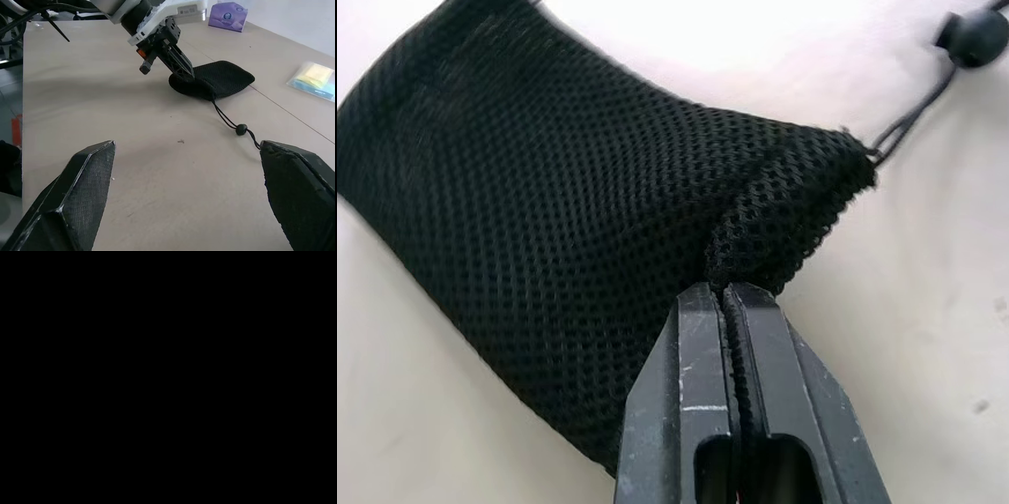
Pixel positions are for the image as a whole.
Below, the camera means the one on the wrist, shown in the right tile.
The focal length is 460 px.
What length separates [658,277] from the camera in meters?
0.101

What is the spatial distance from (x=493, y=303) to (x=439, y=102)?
0.236 feet

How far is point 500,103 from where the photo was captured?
0.143 m

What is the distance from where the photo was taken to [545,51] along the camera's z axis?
14.7 cm

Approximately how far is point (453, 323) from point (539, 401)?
0.119 feet

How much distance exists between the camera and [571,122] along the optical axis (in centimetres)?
13.5

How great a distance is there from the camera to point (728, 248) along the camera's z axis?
0.297ft

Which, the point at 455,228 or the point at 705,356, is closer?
the point at 705,356

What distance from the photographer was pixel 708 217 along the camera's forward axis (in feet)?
0.314

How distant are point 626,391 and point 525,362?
2.9 cm

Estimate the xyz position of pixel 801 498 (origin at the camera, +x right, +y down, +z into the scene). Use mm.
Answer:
(16, 30, 54)

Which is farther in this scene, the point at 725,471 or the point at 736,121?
the point at 736,121

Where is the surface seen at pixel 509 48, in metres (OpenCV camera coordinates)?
(-0.053, -0.067, 0.148)

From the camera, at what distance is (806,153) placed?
93mm

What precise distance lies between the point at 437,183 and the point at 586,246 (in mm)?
56

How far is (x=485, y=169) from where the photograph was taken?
13.5 cm

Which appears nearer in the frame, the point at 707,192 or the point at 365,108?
the point at 707,192
